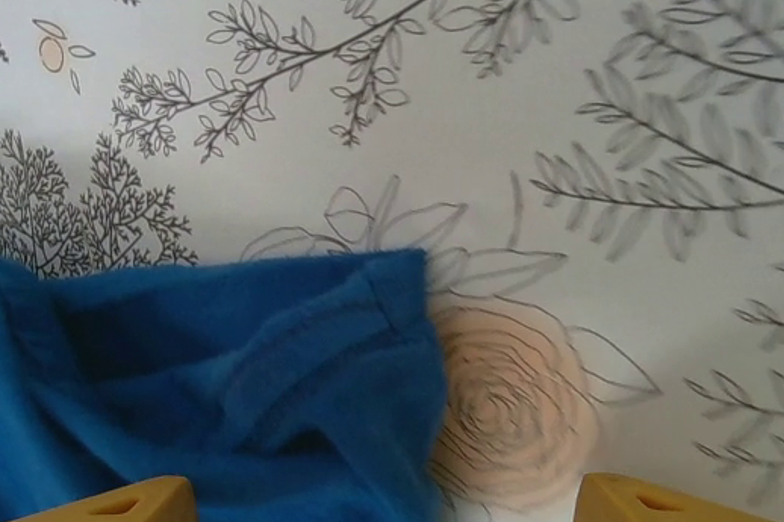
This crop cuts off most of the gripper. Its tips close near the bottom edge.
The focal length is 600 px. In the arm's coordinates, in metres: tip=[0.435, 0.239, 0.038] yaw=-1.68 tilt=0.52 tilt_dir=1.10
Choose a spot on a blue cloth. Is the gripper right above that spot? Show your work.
Blue cloth: pixel (279, 382)
Spot straight below the gripper: (407, 481)
Offset right in the image ≈ -0.020 m
Offset up in the image ≈ 0.017 m
Image right, in the arm's axes = (cos(yaw), sin(yaw)) = (cos(-1.68), sin(-1.68)) = (-0.109, -0.994)
Image up, in the arm's axes = (-sin(yaw), cos(yaw)) = (0.994, -0.109)
Move = offset right * image right + offset up * image up = -0.020 * (-0.109, -0.994) + 0.017 * (0.994, -0.109) = (0.019, 0.018) m
Goal = tip + move = (0.435, 0.239) + (0.019, 0.018) = (0.454, 0.257) m
Length of the move = sqrt(0.019^2 + 0.018^2) = 0.026 m
Lined up (within 0.02 m)? 0.026 >= 0.02, so no
